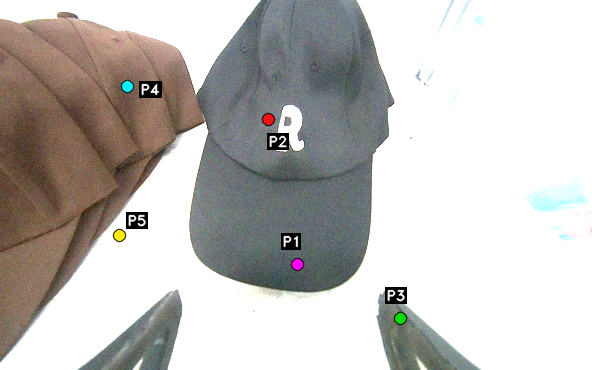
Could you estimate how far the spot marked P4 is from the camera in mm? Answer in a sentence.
The range from the camera to the spot marked P4 is 199 mm.

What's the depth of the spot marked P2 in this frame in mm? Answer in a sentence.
The estimated depth of the spot marked P2 from the camera is 183 mm.

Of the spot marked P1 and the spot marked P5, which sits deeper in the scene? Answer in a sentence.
Of the spot marked P1 and the spot marked P5, the one sitting further away is the spot marked P5.

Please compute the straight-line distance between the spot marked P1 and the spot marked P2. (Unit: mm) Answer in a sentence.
In the real scene, the spot marked P1 and the spot marked P2 are separated by 115 mm, point to point.

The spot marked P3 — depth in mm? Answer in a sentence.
The spot marked P3 is at a depth of 76 mm.

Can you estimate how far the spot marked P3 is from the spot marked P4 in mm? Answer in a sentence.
The vector from the spot marked P4 to the spot marked P3 has a length of 265 mm.

